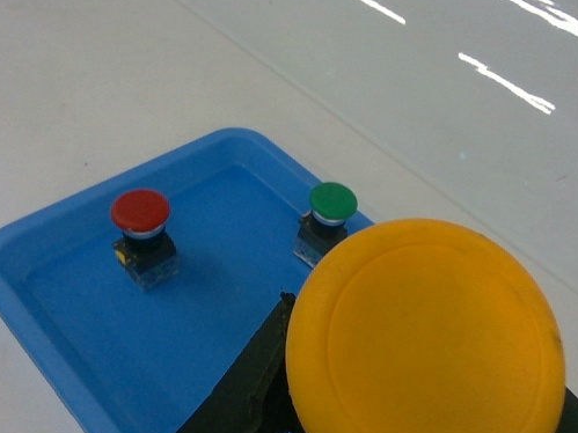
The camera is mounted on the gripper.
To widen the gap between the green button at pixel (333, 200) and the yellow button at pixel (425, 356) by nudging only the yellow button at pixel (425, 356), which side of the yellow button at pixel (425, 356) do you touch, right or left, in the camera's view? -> left
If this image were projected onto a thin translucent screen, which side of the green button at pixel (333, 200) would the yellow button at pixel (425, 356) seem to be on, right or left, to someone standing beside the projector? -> right
